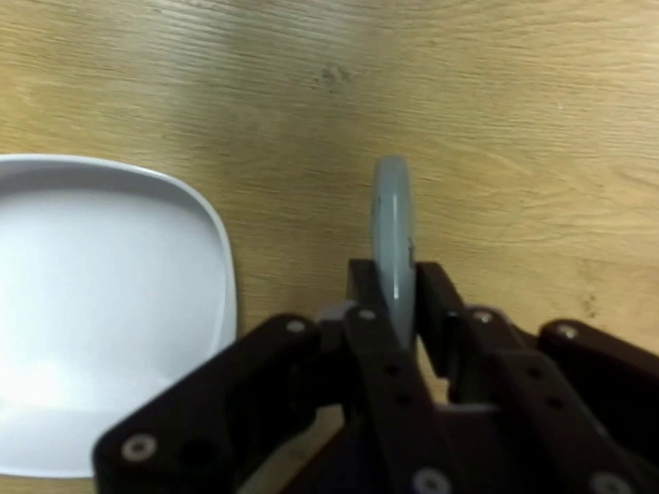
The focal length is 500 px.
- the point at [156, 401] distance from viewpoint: 9.2 cm
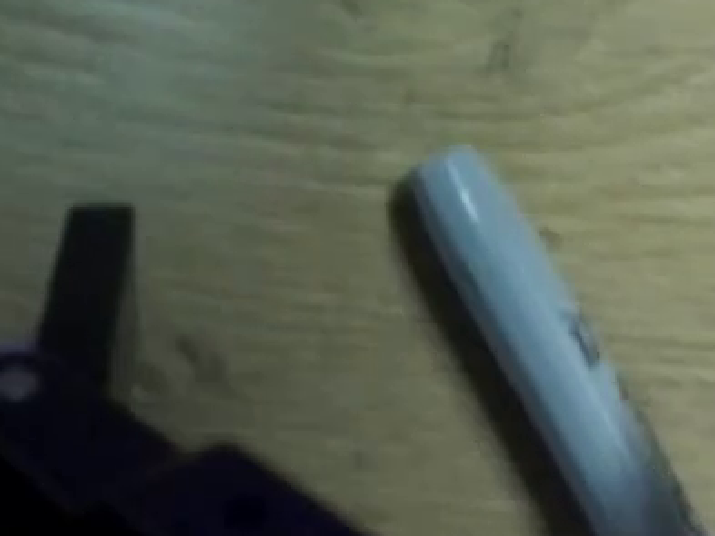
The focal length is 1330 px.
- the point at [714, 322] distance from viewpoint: 23.5 cm
